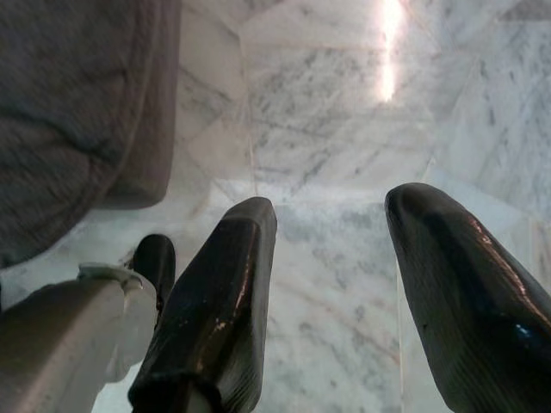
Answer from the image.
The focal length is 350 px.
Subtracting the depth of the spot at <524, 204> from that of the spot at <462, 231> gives -0.62 m.
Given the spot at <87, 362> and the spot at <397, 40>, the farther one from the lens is the spot at <397, 40>.
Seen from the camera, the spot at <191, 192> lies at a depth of 0.62 m.
